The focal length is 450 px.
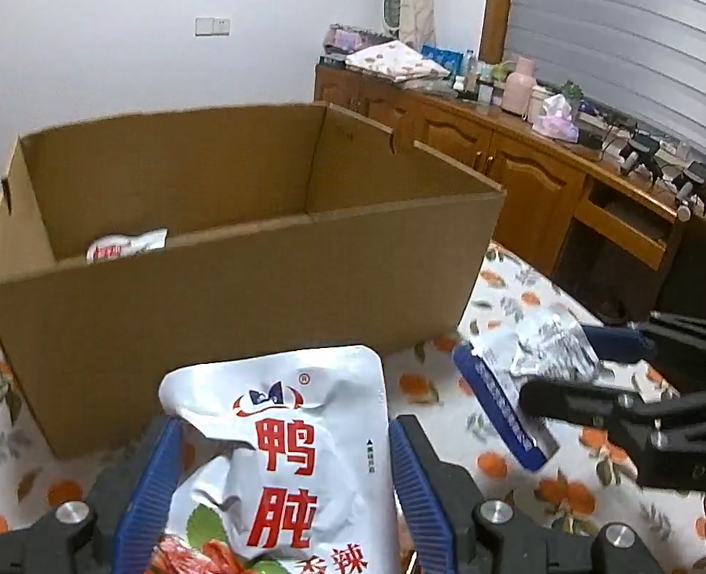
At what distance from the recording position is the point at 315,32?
2.068m

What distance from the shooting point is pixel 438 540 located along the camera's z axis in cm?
7.6

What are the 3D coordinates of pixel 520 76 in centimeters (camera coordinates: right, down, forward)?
(69.5, -84.1, 155.6)

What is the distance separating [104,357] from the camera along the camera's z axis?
0.578ft

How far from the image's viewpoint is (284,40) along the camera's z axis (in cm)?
199.8

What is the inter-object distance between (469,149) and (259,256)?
154.7 cm

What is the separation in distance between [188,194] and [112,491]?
36.3 centimetres

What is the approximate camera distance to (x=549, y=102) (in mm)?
1357

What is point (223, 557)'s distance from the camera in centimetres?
8.8

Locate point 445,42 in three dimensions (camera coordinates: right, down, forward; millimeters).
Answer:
(497, -1218, 1955)

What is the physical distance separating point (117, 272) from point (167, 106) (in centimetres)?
204.0

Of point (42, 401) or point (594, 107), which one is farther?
point (594, 107)

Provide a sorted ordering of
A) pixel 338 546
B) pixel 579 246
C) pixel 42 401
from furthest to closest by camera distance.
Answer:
1. pixel 579 246
2. pixel 42 401
3. pixel 338 546

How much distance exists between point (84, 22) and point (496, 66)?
1.788m

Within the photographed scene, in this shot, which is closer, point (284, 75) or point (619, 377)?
point (619, 377)

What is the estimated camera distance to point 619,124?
141.6 centimetres

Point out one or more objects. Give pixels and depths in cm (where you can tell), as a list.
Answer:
- white packet (126, 247)
- open cardboard box (234, 294): 20.0 cm

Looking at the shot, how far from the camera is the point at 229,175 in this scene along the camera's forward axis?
41.2 cm
